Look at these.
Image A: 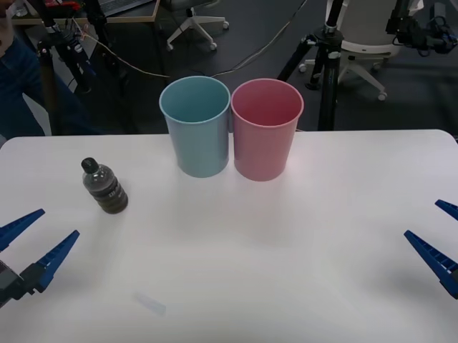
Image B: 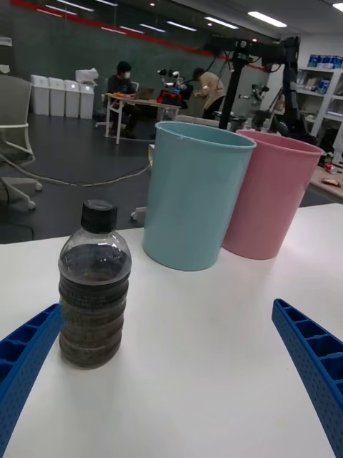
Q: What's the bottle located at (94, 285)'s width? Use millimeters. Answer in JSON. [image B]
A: {"estimate_mm": 65}
